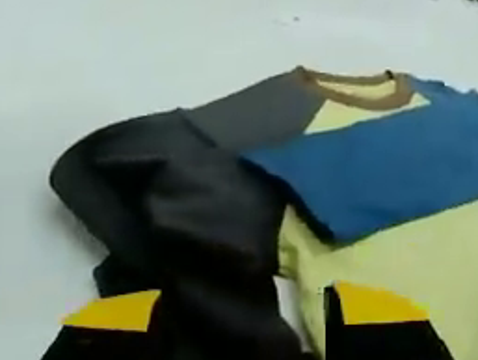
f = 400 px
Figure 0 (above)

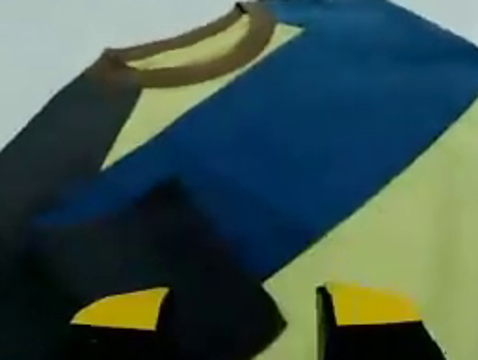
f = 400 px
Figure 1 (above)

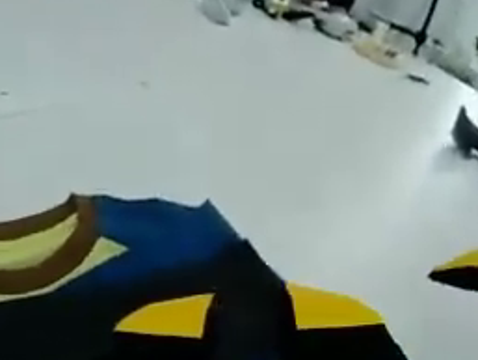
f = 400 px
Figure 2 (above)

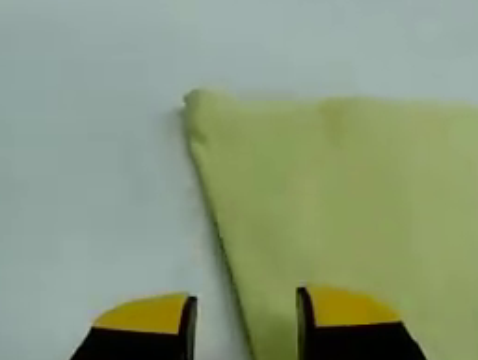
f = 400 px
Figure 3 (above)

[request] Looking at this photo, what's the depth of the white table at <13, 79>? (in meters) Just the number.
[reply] 0.178
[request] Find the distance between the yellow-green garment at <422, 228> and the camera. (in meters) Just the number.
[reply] 0.196
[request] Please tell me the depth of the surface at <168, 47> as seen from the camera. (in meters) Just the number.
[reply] 0.225
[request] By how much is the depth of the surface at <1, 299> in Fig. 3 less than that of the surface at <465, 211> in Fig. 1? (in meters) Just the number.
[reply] 0.051
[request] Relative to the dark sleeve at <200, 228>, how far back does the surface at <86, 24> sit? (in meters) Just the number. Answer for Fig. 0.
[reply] 0.192
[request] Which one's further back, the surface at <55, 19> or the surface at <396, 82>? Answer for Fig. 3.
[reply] surface at <396, 82>
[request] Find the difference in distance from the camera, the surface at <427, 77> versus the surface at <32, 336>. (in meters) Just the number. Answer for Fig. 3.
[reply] 0.174
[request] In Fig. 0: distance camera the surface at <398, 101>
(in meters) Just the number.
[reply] 0.390
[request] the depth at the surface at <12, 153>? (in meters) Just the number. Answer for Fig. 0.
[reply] 0.219
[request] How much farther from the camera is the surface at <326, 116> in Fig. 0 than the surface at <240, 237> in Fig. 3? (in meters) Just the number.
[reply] 0.175
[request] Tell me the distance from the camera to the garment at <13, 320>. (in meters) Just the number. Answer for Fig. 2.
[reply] 0.202
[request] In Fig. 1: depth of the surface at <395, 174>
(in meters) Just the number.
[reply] 0.189
